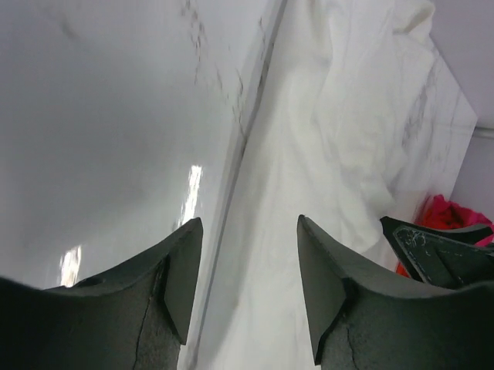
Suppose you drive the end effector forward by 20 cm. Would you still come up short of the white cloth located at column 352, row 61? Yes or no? No
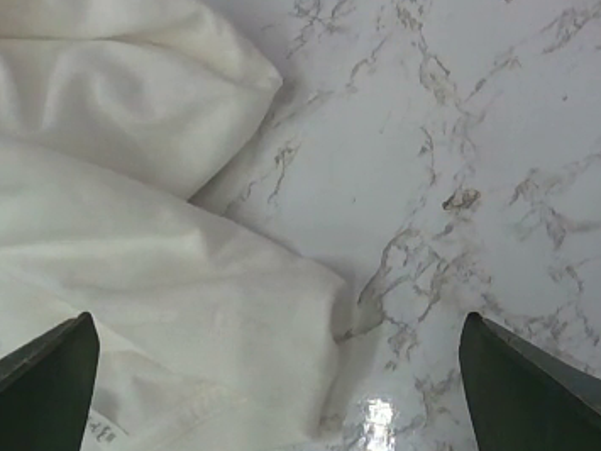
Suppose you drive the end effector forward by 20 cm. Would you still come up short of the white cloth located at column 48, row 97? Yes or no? No
